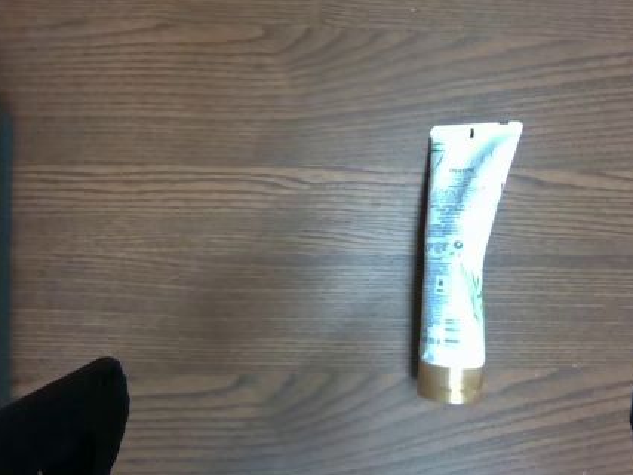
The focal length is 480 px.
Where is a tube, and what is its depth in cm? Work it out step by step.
Location: (473, 147)
Opposite edges: (434, 399), (477, 123)
Apparent span = √((477 − 434)² + (399 − 123)²) = 279 px
True span ≈ 21.0 cm
Distance = focal length × true span / apparent span = 480 × 21.0 / 279 = 36.1 cm
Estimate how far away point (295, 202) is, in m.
0.39
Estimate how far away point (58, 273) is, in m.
0.37
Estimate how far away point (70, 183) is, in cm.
38.0
